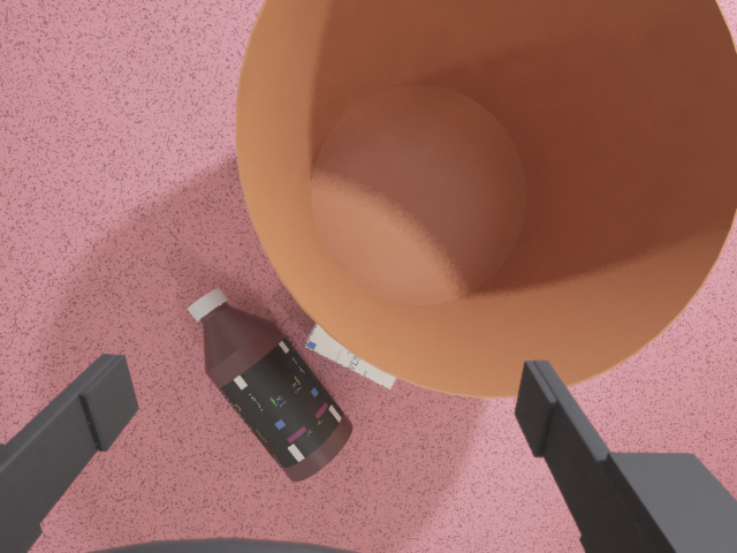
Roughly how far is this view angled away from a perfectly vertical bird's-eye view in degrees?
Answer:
around 6°
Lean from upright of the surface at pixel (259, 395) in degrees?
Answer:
around 88°
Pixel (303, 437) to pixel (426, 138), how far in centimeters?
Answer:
around 28.4 cm
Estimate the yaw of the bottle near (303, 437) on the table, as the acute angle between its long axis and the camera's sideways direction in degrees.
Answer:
around 54°
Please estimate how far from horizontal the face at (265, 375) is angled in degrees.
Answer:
around 20°
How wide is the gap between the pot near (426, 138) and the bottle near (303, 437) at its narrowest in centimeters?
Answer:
around 6.4 cm
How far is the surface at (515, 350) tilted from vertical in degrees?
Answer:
around 5°
